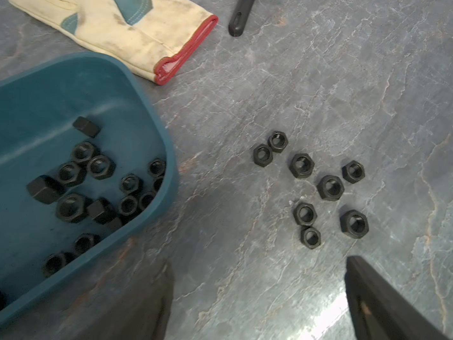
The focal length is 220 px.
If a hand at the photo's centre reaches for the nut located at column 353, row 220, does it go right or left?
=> right
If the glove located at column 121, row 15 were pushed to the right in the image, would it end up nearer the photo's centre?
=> yes
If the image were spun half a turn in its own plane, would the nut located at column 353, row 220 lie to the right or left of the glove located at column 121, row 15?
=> left
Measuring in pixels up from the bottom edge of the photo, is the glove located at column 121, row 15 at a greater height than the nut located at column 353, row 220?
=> yes
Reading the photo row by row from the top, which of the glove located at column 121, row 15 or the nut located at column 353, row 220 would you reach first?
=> the glove
